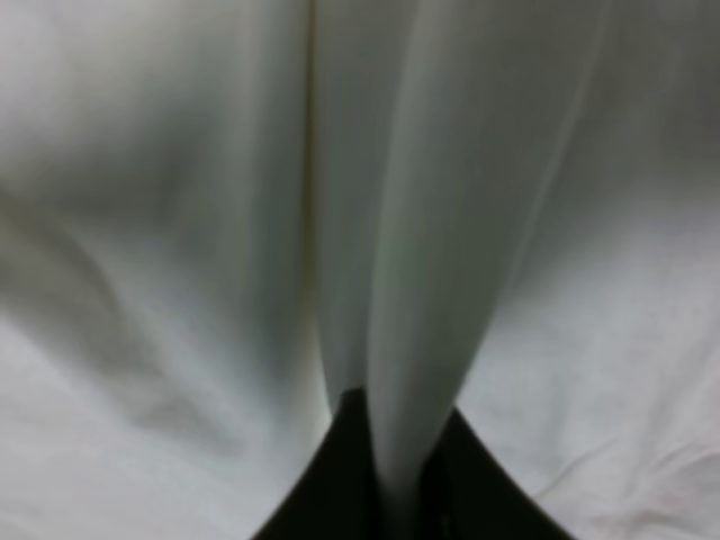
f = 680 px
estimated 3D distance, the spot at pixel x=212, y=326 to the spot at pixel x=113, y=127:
43 mm
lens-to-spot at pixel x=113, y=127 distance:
120 mm
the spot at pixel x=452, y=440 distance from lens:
100 mm
